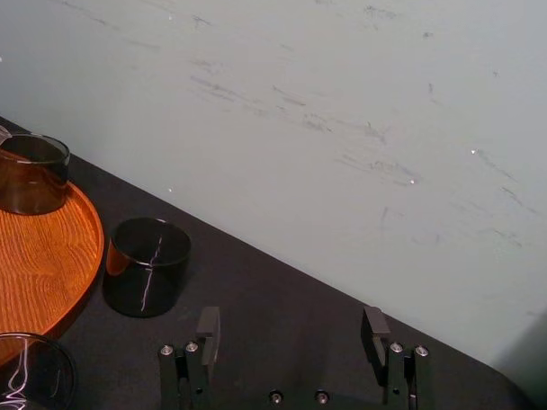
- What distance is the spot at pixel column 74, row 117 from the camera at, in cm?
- 48.8cm
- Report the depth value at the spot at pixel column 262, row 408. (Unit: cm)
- 11.6cm
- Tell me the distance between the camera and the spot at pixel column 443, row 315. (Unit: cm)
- 40.8cm
